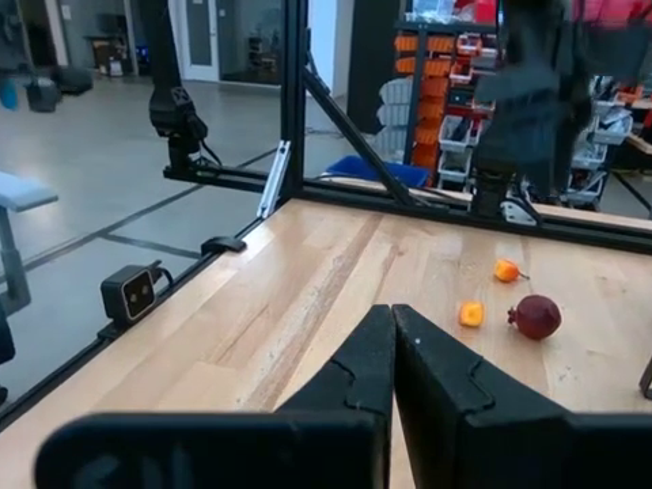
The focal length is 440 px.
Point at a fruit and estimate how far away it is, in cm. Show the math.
Pixel: (535, 317)
Edge pixels: (520, 332), (552, 300)
Apparent size = sqrt((552 - 520)^2 + (332 - 300)^2) = 45 px
Physical size ≈ 4.9 cm
Distance from the camera = focal length * physical size / apparent size = 440 * 4.9 / 45 = 47.9 cm
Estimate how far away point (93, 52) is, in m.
4.922
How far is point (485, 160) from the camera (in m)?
0.717
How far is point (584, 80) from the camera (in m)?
0.368
